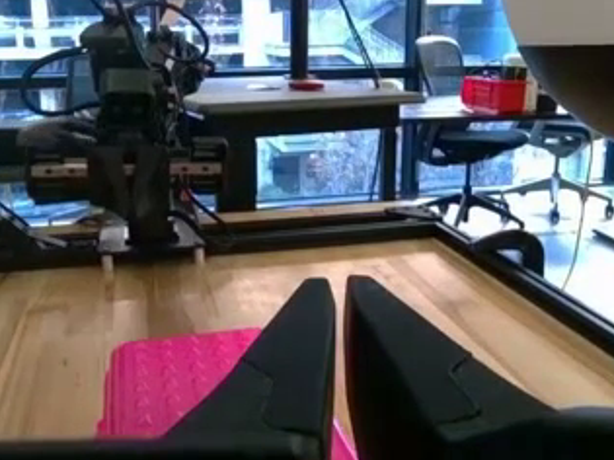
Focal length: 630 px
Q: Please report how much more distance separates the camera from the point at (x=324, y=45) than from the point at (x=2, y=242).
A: 291.6 cm, approximately.
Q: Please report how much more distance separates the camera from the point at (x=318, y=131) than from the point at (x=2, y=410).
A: 71.7 cm, approximately.
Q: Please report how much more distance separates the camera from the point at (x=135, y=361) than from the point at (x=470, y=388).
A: 33.4 cm, approximately.
